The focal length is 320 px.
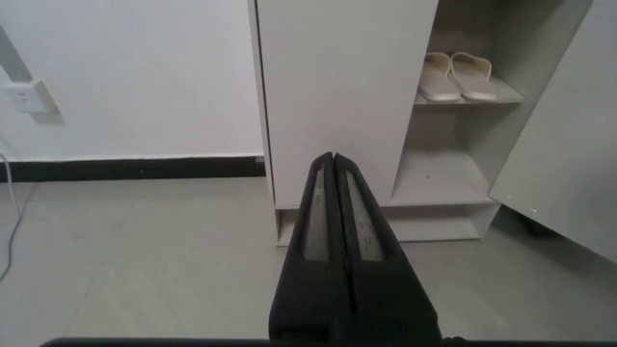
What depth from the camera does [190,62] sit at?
66.9 centimetres

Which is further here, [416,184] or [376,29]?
[416,184]

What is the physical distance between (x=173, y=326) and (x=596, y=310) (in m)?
0.827

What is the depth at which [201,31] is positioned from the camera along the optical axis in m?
0.631

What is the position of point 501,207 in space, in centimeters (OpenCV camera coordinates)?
(50.0, 7.6, 80.3)

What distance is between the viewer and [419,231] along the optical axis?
28.62 inches

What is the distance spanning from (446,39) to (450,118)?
0.199 meters

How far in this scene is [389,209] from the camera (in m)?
0.765

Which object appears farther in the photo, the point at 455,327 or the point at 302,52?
the point at 455,327

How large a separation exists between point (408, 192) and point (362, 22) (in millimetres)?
373

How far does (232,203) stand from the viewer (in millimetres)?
794

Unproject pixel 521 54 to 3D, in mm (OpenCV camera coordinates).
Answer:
(383, -221, 558)

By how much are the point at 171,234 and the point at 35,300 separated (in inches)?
10.76

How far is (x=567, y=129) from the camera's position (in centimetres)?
49.2

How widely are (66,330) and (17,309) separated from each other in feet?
0.388

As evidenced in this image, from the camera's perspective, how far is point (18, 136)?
76.4cm

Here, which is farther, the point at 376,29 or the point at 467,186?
the point at 467,186

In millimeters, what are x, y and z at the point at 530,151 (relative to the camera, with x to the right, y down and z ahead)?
(390, -46, 545)

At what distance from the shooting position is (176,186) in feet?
2.740

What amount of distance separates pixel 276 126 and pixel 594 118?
0.471m

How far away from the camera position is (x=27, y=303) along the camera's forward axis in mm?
624
